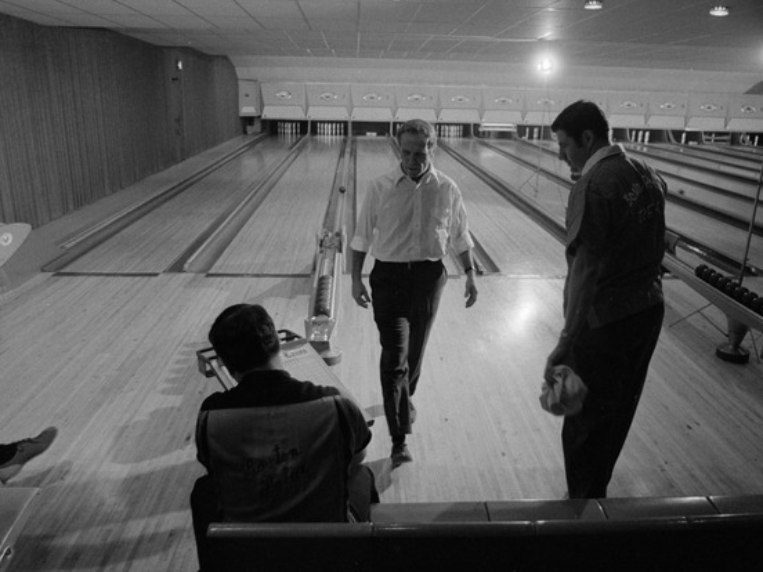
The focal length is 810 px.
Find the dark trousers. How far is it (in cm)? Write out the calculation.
Pixel: (607, 397)
Edge pixels: (577, 498), (630, 315)
Span in the image = sqrt((630 - 577)^2 + (498 - 315)^2) = 191 px
Real span: about 75.0 cm
Depth = focal length * real span / span in the image = 810 * 75.0 / 191 = 318.1 cm
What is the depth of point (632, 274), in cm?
306.6
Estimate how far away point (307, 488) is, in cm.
252.1
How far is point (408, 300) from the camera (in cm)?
378.3
